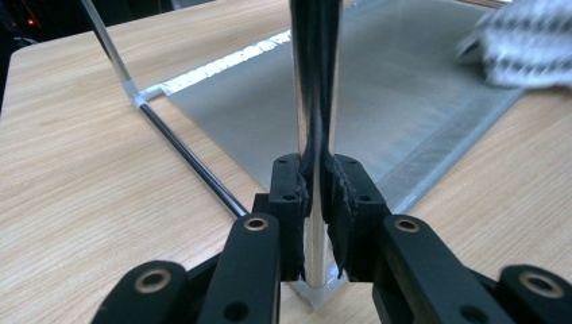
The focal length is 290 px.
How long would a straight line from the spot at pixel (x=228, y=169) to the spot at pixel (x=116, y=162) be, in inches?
4 inches
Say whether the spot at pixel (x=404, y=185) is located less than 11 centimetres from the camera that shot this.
no
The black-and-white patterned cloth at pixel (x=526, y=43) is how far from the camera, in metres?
0.27 metres
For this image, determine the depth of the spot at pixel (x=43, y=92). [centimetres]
33 centimetres
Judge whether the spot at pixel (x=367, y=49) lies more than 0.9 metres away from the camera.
no
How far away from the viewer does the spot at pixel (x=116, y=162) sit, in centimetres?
24 centimetres
